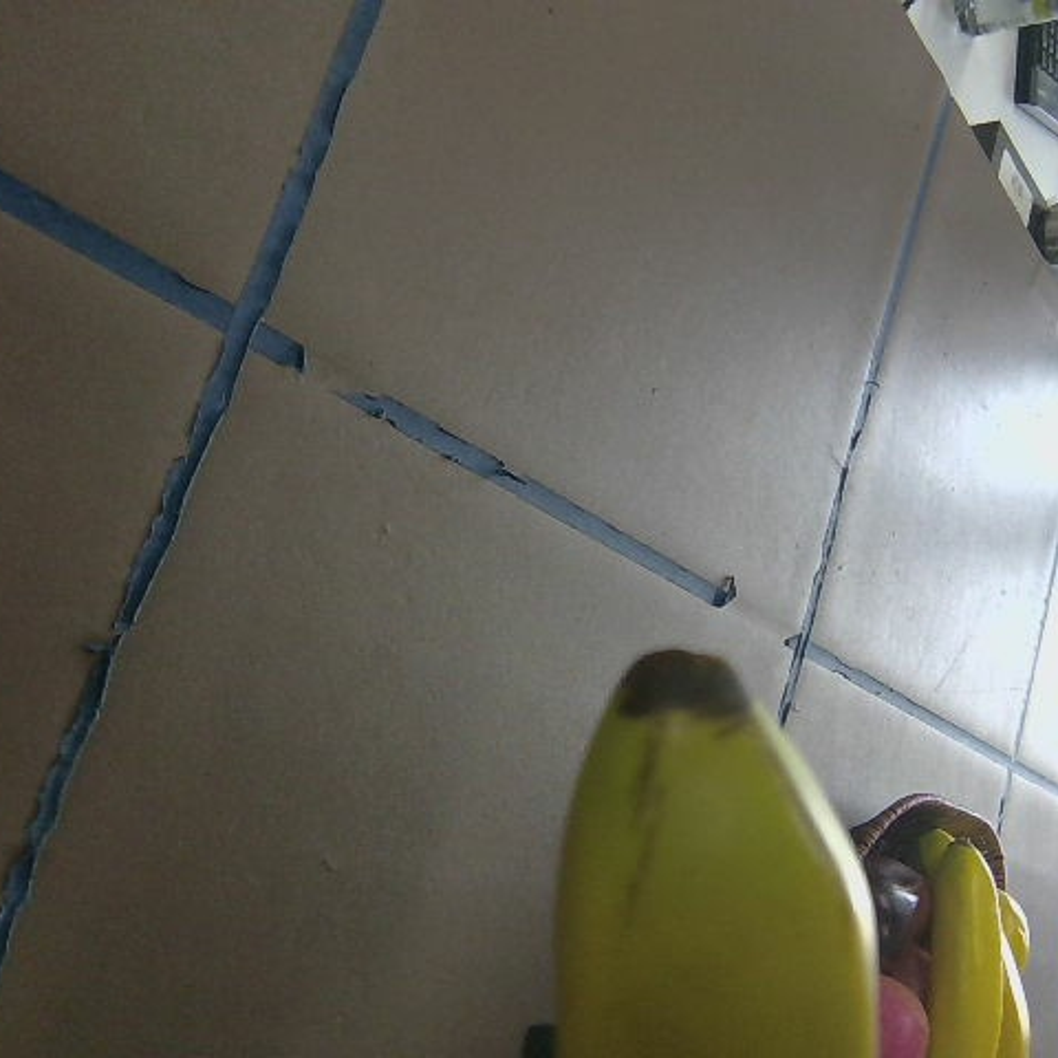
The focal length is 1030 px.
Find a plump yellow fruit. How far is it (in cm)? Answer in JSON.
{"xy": [966, 937], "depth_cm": 62.3}
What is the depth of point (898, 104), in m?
0.65
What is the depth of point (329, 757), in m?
0.38
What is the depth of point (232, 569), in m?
0.34
